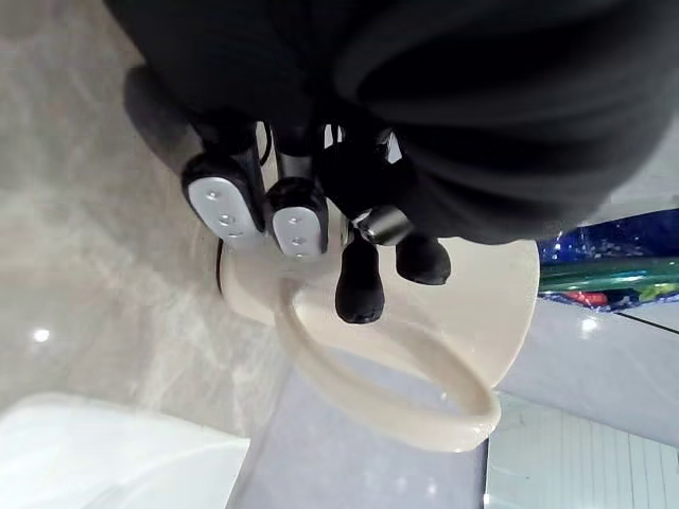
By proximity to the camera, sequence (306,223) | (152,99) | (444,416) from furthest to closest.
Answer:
(444,416) > (306,223) > (152,99)

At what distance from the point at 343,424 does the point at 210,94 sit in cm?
42.6

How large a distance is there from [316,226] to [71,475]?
0.098 meters

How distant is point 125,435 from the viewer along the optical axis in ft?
0.326

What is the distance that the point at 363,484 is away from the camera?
39.0 cm

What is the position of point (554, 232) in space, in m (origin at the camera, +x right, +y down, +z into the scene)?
(0.039, -0.006, 0.060)

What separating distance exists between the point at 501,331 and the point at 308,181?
0.327ft

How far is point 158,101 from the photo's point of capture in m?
0.069

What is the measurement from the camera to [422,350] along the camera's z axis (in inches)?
5.16

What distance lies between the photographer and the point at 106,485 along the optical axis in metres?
0.108

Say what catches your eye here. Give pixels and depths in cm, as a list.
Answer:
- cup (467, 309): 12.7 cm

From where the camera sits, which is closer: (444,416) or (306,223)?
(306,223)

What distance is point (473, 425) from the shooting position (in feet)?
0.387

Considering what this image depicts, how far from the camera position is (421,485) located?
0.400m

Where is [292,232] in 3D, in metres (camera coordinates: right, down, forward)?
(-0.016, -0.010, 0.092)

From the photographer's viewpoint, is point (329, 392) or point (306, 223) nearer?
point (306, 223)

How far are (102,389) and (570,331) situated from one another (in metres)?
0.610

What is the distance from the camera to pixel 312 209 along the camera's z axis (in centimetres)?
8.5
